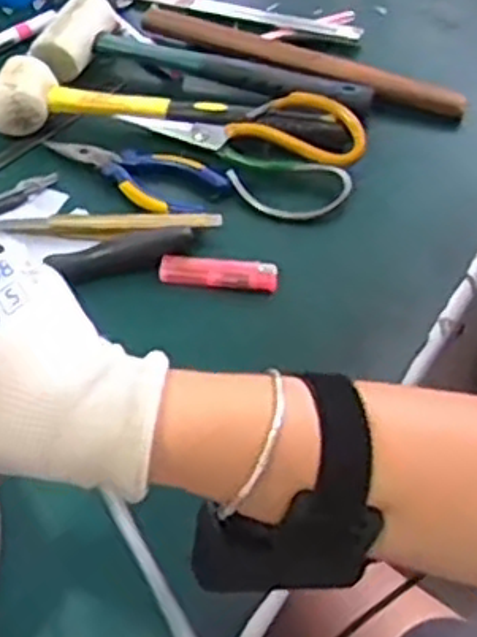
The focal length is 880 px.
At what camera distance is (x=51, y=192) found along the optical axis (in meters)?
0.67

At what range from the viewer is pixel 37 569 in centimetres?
49.3

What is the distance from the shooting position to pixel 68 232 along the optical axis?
0.63 metres

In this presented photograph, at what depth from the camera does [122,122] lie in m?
0.68

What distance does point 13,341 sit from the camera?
1.030 ft

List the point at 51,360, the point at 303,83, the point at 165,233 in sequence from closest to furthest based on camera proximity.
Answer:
the point at 51,360 → the point at 165,233 → the point at 303,83

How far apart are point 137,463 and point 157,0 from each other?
1.956ft

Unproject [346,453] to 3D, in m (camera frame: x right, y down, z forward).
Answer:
(0.040, 0.050, 0.356)

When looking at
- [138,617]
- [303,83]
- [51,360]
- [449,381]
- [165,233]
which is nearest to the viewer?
[51,360]

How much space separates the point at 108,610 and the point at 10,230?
27.5 cm

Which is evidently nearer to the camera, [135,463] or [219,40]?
[135,463]

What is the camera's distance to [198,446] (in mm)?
332

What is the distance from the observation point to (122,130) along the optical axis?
2.231 ft

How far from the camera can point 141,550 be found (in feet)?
1.47

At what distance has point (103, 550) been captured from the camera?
499mm

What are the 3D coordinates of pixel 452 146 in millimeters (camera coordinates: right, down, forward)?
(165, -134, 691)

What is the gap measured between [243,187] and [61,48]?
21.0 cm

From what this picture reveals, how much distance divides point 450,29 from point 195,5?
0.24m

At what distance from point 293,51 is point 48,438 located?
506mm

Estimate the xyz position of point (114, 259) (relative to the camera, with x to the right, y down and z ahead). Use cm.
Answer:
(-8.6, -4.1, 61.1)

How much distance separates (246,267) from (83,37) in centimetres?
27.2

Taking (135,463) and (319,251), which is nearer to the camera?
(135,463)
